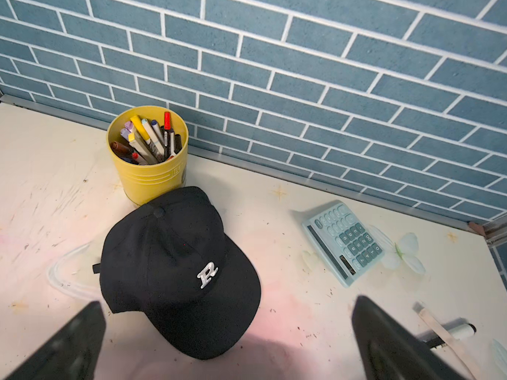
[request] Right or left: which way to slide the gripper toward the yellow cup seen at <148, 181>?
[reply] left
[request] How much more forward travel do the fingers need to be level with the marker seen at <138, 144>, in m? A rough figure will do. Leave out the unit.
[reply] 0.30
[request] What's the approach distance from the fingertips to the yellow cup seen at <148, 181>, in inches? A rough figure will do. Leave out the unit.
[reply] 10
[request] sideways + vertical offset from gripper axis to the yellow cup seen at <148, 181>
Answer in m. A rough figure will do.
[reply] left 0.11, down 0.10
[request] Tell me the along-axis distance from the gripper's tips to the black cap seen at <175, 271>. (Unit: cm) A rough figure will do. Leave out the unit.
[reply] 18
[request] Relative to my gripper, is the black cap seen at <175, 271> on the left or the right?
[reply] left
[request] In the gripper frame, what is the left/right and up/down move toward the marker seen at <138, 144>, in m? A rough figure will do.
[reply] left 0.13, down 0.06
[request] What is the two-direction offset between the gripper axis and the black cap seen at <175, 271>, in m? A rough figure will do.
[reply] left 0.06, down 0.18
